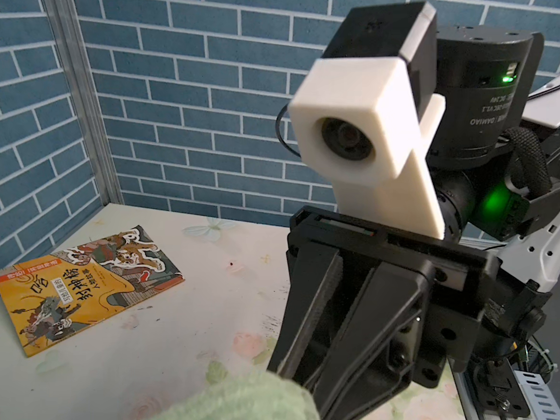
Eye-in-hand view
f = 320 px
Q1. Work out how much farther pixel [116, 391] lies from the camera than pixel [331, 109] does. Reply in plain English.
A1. Along the optical axis, pixel [116, 391] is offset behind pixel [331, 109] by 30.9 cm.

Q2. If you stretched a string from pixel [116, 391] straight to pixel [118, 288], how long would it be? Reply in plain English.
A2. The segment joining pixel [116, 391] and pixel [118, 288] has a length of 17.3 cm.

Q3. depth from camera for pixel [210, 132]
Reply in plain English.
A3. Pixel [210, 132] is at a depth of 70.4 cm.

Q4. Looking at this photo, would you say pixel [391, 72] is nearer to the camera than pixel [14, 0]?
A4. Yes.

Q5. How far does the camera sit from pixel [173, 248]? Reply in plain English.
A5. The scene depth at pixel [173, 248] is 64.2 cm.

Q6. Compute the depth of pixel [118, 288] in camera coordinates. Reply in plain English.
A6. Along the camera's viewing axis, pixel [118, 288] is 53.5 cm out.

